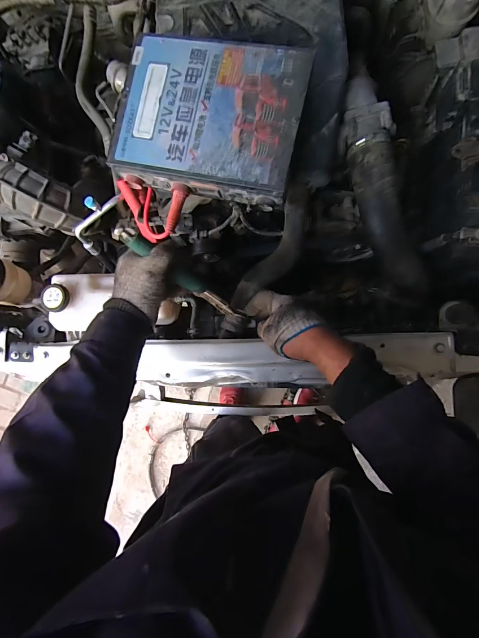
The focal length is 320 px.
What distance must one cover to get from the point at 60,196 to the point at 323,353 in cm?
55.1

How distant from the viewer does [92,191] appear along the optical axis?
73.5 centimetres

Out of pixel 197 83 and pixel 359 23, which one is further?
pixel 359 23

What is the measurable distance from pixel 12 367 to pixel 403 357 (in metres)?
0.68

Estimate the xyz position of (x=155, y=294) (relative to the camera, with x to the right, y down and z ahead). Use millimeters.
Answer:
(-111, -33, 427)

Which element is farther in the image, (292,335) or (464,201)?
(464,201)

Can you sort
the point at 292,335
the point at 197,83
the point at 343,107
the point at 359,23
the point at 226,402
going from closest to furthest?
1. the point at 292,335
2. the point at 197,83
3. the point at 343,107
4. the point at 359,23
5. the point at 226,402

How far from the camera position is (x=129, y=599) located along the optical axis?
167 mm

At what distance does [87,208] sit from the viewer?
62.7 centimetres

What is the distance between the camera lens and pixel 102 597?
6.58 inches

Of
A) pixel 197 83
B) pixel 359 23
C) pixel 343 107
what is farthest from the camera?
pixel 359 23

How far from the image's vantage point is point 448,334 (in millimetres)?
491

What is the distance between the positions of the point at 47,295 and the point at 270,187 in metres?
0.42

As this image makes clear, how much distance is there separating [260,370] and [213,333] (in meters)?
0.13

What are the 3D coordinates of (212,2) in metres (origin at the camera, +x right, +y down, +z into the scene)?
(-0.051, -0.588, 0.598)

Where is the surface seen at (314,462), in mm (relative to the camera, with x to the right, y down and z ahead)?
(80, 152, 341)

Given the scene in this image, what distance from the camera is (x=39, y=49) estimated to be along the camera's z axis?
807 mm

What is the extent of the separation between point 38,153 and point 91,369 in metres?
0.57

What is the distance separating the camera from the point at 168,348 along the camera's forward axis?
21.72 inches

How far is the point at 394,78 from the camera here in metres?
0.75

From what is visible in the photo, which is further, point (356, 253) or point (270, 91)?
point (356, 253)

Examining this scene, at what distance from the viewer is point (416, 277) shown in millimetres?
613

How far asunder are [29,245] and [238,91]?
0.59 m
